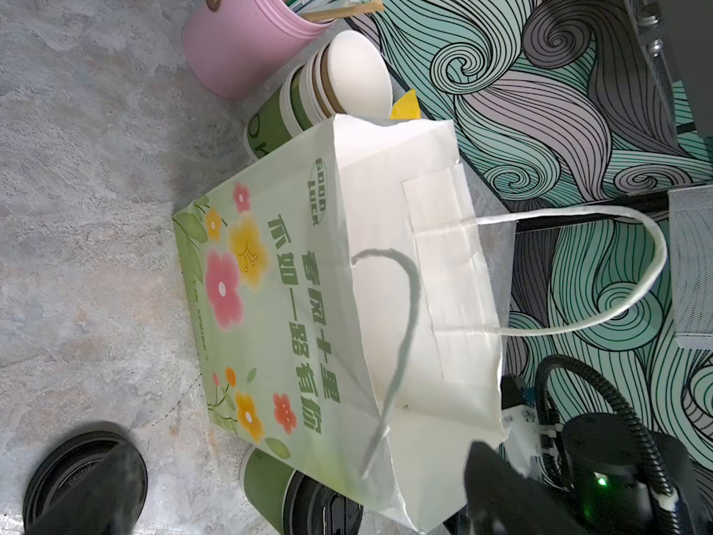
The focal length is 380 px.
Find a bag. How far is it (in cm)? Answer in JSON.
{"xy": [338, 282], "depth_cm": 19.9}
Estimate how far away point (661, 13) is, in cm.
39.7
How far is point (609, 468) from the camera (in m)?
0.265
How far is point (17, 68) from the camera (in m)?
0.332
